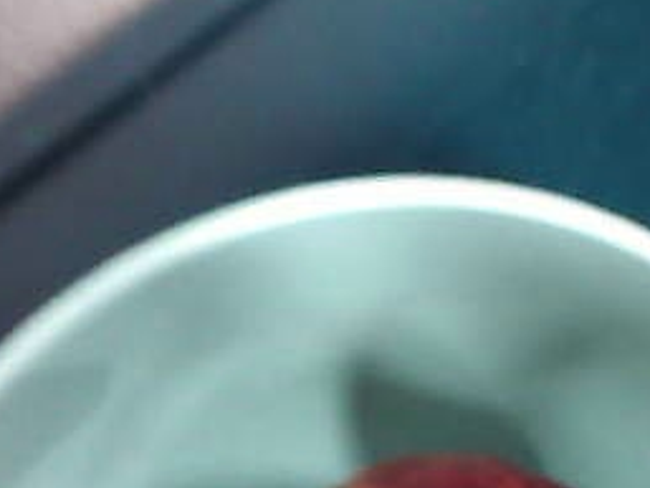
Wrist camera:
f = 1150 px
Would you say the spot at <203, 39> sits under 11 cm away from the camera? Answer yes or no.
No
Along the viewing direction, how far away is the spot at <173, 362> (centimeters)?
Approximately 15.3 cm.
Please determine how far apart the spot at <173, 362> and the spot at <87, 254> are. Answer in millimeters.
Around 48 mm, point to point.
